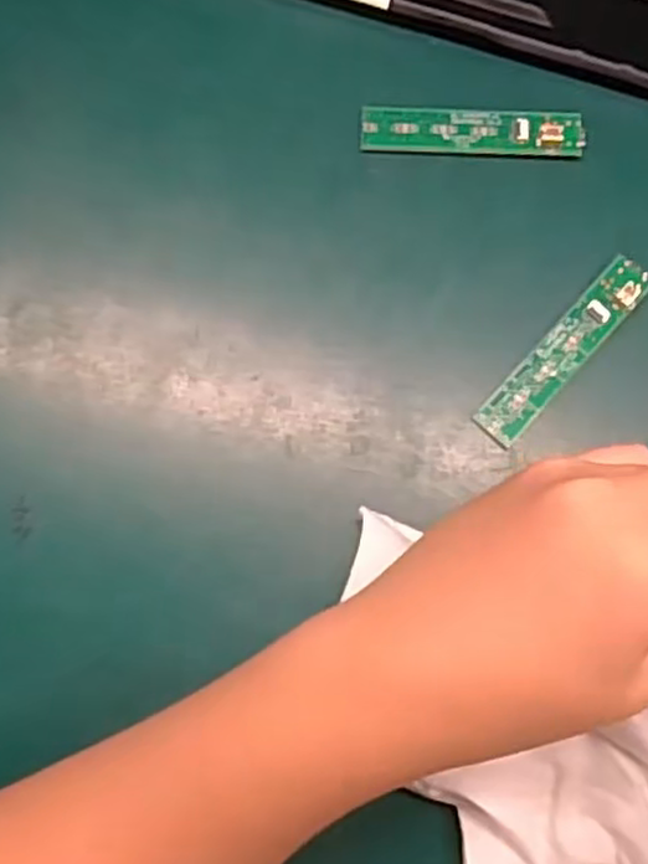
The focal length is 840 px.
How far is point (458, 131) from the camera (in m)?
0.312
